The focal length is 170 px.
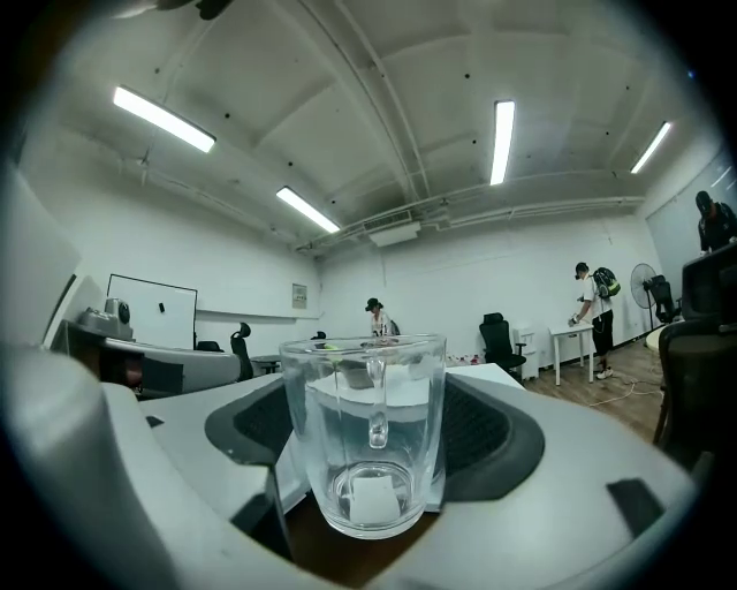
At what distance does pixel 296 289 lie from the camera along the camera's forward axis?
379.7cm

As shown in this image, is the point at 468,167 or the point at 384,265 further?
the point at 384,265

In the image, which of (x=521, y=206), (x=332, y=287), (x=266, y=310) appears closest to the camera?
(x=521, y=206)

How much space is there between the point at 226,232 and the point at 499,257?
4.922 m

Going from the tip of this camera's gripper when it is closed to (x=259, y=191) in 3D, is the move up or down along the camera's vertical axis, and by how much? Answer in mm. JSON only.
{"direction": "up", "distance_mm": 1694}

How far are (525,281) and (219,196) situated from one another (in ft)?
17.058

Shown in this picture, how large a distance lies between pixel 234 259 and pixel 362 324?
2833 mm

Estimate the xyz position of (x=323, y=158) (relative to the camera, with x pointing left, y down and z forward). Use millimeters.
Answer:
(664, -1931, 2093)

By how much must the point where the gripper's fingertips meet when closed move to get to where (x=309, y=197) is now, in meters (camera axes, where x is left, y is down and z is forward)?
(0.993, -1.640, 2.499)

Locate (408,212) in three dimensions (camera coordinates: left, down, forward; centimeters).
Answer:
(-66.4, -137.1, 278.0)

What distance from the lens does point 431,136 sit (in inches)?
75.32

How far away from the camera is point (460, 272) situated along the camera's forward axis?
3059 millimetres

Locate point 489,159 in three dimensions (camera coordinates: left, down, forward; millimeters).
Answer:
(-2061, -2278, 2180)

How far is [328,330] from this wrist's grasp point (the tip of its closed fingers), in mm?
4283

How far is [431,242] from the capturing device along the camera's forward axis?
339.5cm

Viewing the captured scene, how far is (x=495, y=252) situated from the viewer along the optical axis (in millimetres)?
2783

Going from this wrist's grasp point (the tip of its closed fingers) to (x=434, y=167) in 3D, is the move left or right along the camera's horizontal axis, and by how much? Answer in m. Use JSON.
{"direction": "right", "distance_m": 1.093}

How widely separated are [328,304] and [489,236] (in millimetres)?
3876

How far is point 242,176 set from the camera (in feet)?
6.428

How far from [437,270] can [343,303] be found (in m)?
2.227

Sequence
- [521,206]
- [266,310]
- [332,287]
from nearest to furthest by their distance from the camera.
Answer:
[521,206]
[266,310]
[332,287]

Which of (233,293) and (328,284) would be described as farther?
(328,284)

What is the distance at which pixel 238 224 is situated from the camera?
266.3 cm

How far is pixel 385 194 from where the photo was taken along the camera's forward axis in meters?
2.973

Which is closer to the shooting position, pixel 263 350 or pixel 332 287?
pixel 263 350

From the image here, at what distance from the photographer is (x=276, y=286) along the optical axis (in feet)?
10.967

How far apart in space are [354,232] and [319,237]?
28.34 inches
